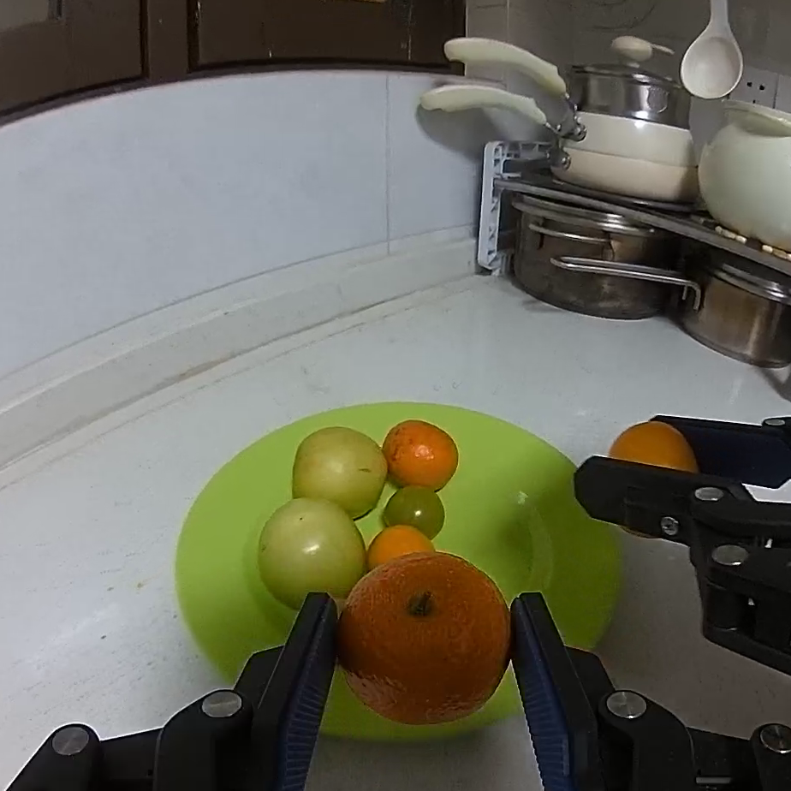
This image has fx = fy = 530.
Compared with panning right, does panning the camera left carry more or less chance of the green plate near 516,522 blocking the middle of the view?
less

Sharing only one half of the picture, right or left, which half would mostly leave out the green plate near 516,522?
left

